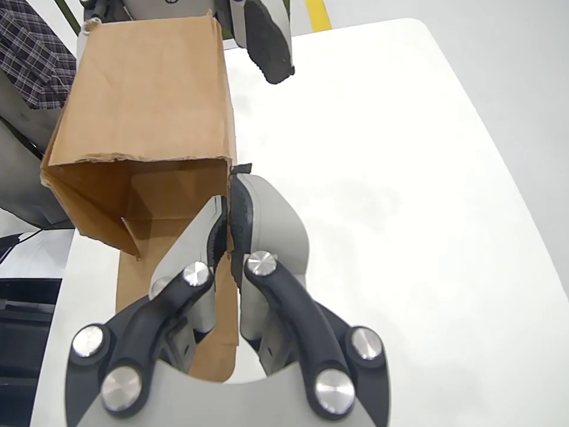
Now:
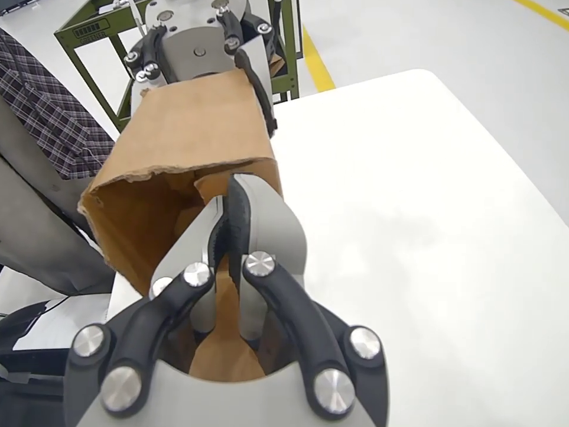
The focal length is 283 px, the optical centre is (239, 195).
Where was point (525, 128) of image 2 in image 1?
[513, 98]
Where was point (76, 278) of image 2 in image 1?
[49, 212]
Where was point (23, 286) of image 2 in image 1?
[0, 218]
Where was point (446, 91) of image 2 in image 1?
[436, 46]
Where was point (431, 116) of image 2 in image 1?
[415, 71]
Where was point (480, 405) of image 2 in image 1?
[410, 346]
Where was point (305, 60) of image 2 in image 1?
out of view
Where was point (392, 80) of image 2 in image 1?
[384, 28]
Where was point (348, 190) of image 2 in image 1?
[321, 141]
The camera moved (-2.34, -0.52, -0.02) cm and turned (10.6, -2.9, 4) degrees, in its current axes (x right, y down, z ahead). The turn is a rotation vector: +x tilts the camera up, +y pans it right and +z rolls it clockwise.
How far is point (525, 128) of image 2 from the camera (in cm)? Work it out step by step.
In image 1: (513, 98)
Lens distortion: too large to triangulate
Estimated depth ≈ 96.8 cm
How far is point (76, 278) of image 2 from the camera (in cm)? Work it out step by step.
In image 1: (49, 212)
Lens distortion: small
Corrected for the turn = (49, 212) rotated by (-10.6, 2.9, -4) degrees = (67, 277)
Parallax in x = 67 − 76 = -9 px, too small to triangulate
Estimated depth ≈ 74.0 cm
